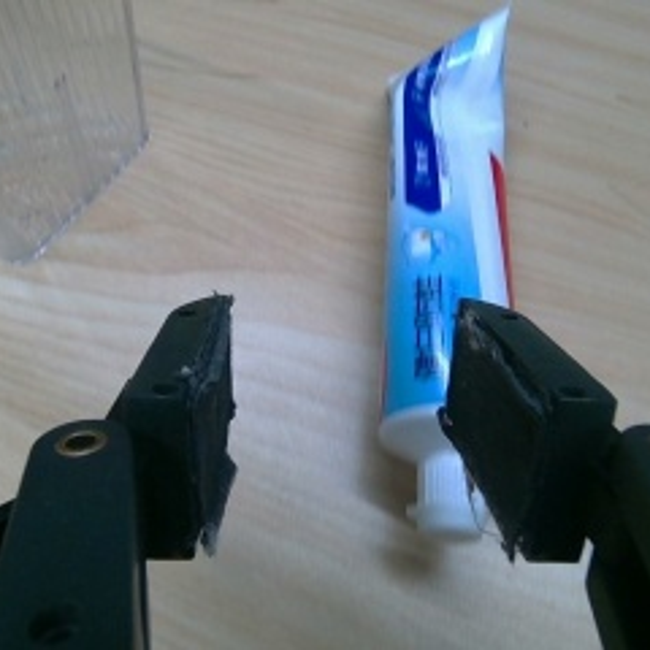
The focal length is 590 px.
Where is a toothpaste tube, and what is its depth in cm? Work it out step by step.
Pixel: (448, 264)
Edges: (388, 270), (507, 274)
Apparent span = √((507 - 388)² + (274 - 270)²) = 119 px
True span ≈ 3.4 cm
Distance from the camera = focal length × true span / apparent span = 590 × 3.4 / 119 = 16.9 cm
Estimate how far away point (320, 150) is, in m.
0.241
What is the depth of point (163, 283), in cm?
20.3
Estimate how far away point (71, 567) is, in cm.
5.2
